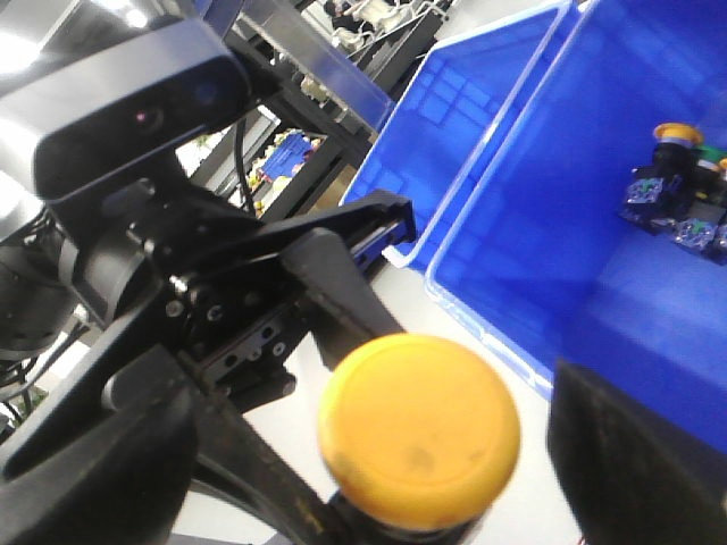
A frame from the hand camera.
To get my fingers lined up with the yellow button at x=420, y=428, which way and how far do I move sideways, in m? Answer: My estimate is 0.008m to the right.
